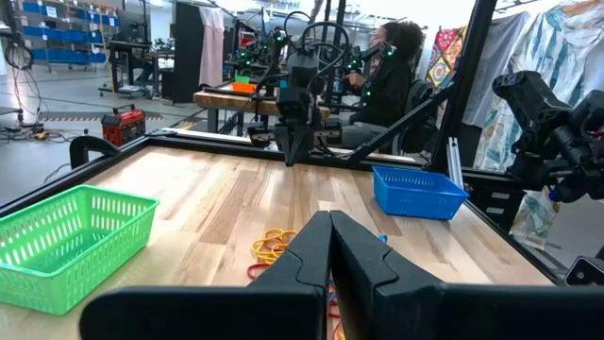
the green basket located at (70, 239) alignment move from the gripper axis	295 mm to the left, 146 mm down
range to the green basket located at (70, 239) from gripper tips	396 mm
